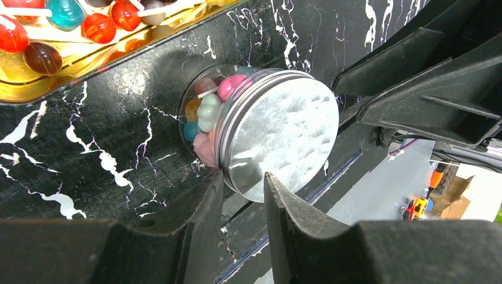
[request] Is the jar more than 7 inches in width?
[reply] No
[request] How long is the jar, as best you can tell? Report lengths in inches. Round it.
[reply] Measured along its longest side, the jar is about 4 inches.
